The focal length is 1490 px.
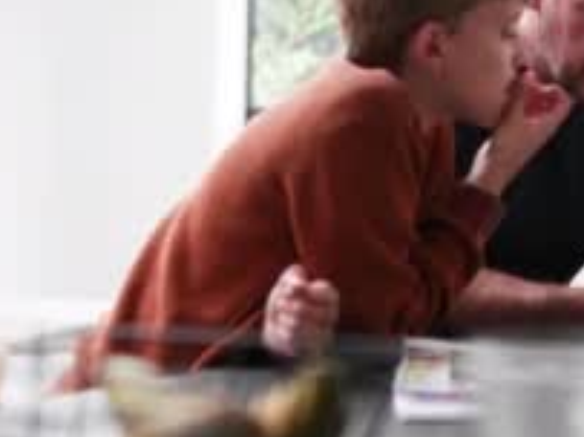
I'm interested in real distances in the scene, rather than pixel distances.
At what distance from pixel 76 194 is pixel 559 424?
591cm

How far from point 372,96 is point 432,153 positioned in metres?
0.21

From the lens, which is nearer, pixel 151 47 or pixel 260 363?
pixel 260 363

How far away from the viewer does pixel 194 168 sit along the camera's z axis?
243 inches

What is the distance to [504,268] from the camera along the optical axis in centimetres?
247

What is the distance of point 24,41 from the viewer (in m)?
6.10

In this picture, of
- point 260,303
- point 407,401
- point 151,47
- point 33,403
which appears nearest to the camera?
point 33,403

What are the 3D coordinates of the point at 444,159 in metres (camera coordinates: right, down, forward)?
(0.18, -0.07, 1.76)

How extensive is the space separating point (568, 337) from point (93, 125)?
5847 mm

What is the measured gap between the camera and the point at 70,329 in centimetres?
77

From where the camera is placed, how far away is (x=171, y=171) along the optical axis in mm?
6201

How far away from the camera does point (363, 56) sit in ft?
5.84

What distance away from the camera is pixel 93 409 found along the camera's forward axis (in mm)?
680

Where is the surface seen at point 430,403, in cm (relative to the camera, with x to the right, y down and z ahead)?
(10, 14, 113)

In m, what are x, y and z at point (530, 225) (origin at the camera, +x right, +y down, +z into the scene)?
(0.40, 0.01, 2.47)

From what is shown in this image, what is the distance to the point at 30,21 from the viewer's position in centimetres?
612

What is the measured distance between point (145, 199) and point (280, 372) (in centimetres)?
554

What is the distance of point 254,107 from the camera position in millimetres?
6259

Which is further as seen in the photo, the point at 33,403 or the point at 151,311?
the point at 151,311

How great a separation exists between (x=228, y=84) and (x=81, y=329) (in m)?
5.44

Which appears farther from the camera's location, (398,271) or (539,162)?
(539,162)

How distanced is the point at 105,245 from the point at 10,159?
0.55 meters

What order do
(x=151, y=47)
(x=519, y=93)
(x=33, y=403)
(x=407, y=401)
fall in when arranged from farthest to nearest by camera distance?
(x=151, y=47) > (x=519, y=93) > (x=407, y=401) > (x=33, y=403)
